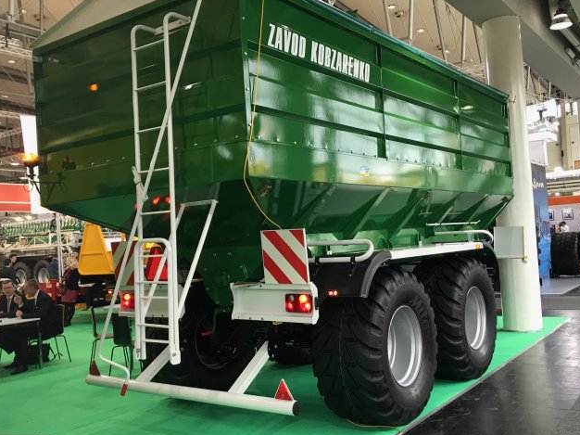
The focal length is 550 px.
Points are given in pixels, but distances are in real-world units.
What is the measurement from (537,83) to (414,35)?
11949mm

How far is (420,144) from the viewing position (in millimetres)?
5071

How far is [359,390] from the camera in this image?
400 centimetres

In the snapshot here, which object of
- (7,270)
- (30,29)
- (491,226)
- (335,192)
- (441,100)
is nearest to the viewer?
(335,192)

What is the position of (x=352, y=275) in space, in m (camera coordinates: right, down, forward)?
(0.44, 0.40, 3.86)

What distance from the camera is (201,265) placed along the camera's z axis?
4.38 m

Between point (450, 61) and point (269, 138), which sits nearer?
point (269, 138)

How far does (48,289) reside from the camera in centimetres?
1495

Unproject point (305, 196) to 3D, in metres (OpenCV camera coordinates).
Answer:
(0.11, -0.15, 3.85)

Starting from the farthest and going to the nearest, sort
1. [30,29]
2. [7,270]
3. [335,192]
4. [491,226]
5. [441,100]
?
[7,270]
[30,29]
[491,226]
[441,100]
[335,192]

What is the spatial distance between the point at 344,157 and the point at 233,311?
4.49 ft

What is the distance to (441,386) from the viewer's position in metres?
5.41

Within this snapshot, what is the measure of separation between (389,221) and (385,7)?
7541 mm

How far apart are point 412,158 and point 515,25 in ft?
15.3

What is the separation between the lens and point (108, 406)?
5409mm

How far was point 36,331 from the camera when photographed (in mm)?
7862

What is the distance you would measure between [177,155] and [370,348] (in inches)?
75.2

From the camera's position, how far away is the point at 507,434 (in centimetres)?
396

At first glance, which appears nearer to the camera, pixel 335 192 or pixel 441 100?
pixel 335 192

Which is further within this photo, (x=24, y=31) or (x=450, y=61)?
(x=450, y=61)

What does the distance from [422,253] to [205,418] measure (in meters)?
2.36

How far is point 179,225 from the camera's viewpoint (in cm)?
425

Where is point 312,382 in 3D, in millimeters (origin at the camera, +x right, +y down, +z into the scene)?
(238, 1719, 5746)
